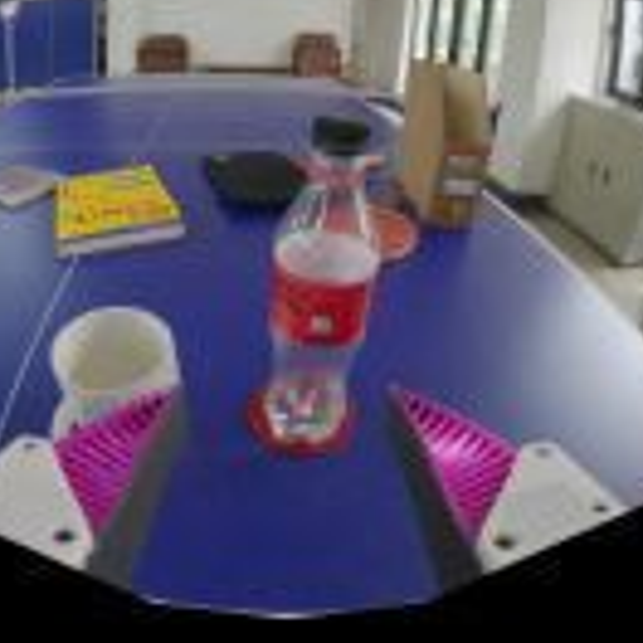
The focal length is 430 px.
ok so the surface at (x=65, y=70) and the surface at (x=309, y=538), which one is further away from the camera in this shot The surface at (x=65, y=70)
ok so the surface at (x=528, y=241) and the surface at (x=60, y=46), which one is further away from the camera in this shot The surface at (x=60, y=46)
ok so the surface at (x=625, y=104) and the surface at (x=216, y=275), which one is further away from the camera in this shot The surface at (x=625, y=104)
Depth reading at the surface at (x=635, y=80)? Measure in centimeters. Approximately 244 cm
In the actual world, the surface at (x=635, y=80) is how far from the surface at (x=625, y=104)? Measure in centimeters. Approximately 28 cm
